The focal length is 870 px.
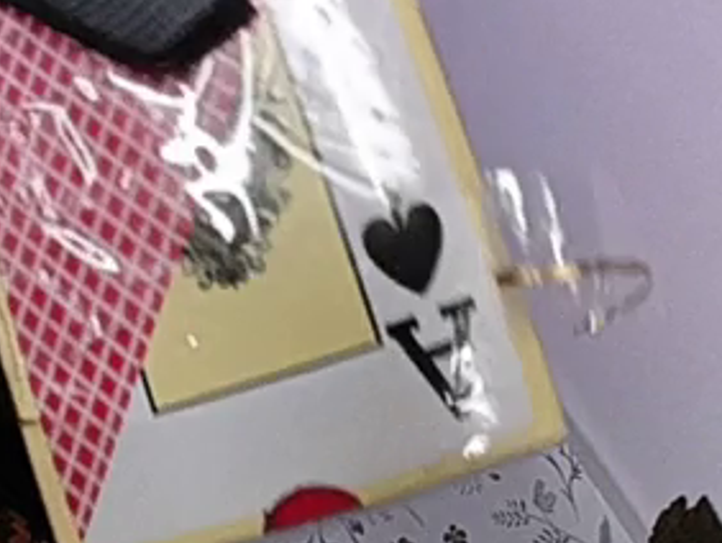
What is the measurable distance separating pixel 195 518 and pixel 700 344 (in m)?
0.535

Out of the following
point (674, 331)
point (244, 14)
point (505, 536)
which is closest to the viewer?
point (244, 14)

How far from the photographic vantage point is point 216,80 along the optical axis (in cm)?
10.2

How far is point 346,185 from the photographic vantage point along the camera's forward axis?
102mm

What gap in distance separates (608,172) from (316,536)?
32.6 centimetres

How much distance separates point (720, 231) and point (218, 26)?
52.2cm

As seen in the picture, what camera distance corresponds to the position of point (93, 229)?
102 millimetres

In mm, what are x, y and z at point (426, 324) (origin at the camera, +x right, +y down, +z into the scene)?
(8, 6, 102)

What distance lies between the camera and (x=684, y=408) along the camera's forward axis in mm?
584

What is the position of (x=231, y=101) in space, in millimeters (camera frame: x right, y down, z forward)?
(-15, -20, 102)

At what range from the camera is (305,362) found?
0.101 meters

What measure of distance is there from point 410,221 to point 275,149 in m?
0.018

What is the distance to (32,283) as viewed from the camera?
0.102m

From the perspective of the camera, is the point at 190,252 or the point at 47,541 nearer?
the point at 190,252

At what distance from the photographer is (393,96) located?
102mm

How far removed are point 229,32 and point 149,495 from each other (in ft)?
0.186

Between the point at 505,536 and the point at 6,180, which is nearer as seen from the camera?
the point at 6,180

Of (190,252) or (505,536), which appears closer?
(190,252)

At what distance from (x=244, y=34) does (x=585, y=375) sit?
1.902 ft

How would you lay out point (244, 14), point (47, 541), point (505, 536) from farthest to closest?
point (505, 536), point (47, 541), point (244, 14)

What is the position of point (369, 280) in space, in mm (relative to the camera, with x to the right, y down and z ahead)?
(1, 1, 102)

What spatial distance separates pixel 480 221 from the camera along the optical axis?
0.102 meters

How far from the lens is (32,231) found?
0.102 m
